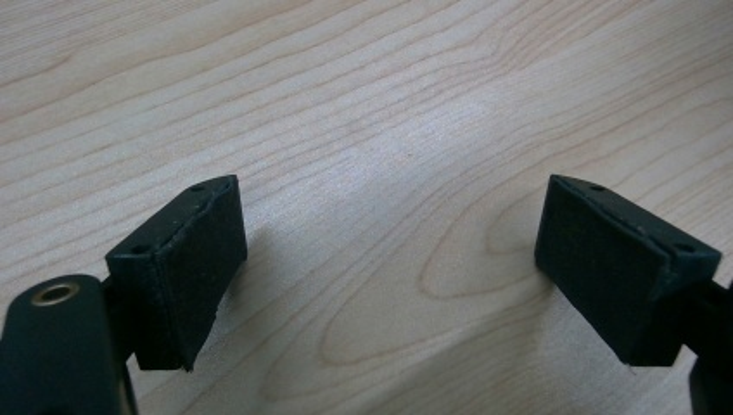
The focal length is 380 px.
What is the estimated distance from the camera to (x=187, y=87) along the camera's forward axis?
0.124 metres

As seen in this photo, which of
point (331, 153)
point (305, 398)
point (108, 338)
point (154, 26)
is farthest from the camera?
point (154, 26)

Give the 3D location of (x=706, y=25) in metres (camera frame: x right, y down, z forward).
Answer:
(0.127, -0.068, 0.140)

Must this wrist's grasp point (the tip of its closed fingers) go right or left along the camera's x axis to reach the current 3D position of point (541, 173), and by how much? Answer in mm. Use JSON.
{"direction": "right", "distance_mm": 43}

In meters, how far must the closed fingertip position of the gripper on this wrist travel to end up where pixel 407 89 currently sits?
0.044

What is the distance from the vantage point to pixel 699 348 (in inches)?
2.37

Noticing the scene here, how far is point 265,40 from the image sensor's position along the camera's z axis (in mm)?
133

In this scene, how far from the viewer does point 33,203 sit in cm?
10.6

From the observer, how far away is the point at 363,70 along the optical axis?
12.8 cm

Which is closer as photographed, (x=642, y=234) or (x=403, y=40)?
(x=642, y=234)

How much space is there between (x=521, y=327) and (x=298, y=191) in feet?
0.230

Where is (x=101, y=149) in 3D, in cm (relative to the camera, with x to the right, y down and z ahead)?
(-8.1, -1.8, 11.4)

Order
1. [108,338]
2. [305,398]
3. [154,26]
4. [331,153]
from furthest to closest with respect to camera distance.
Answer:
[154,26]
[331,153]
[305,398]
[108,338]

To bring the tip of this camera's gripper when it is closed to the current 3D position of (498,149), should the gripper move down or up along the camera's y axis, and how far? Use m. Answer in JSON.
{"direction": "up", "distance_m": 0.020}

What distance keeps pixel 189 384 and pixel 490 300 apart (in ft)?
0.251

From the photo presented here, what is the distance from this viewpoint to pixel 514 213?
10.7 centimetres

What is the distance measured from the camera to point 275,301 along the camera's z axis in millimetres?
96

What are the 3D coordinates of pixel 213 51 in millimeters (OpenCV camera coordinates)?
(-54, -55, 131)

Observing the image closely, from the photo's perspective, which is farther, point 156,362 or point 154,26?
point 154,26

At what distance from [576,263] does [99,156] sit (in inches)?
5.24

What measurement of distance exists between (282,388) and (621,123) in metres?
0.128

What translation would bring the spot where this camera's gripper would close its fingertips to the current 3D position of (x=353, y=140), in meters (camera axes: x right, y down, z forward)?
(-0.014, -0.023, 0.005)

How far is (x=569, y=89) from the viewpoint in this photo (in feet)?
0.414

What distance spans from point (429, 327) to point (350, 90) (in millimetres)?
78

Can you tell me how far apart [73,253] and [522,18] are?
0.545 feet

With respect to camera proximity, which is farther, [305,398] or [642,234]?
[305,398]

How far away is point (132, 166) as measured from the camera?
4.40 inches
